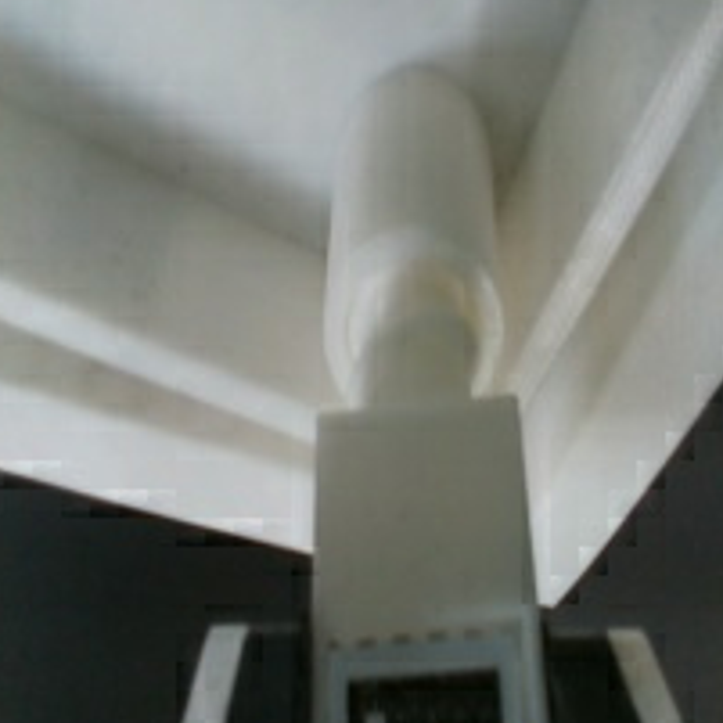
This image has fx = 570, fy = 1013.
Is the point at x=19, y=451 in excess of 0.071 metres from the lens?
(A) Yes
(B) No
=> A
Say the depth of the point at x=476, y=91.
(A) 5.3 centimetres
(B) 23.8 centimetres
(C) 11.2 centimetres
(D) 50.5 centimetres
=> C
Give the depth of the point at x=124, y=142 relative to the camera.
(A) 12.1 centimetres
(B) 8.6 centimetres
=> A
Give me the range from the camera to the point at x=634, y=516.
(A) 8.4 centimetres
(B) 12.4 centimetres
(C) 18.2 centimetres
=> C
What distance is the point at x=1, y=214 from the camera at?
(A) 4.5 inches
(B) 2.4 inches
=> A
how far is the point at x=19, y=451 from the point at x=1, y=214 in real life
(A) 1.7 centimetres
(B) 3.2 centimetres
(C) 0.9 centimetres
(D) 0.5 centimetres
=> B
